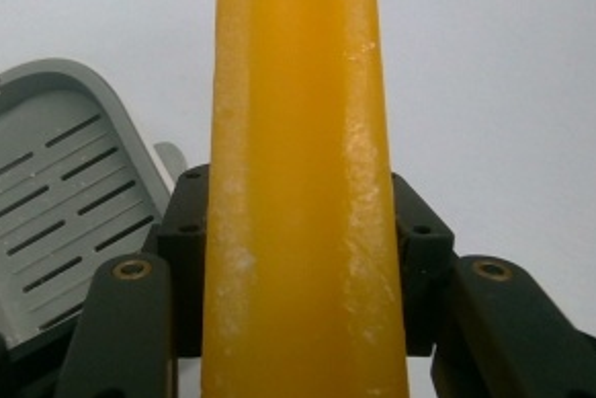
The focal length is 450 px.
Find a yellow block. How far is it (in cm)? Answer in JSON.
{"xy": [304, 384], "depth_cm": 6.6}
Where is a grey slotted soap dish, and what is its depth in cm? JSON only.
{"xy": [29, 185], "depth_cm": 17.7}
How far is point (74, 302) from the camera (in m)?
0.168
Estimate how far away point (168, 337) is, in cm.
6.4
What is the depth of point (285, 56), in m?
0.078
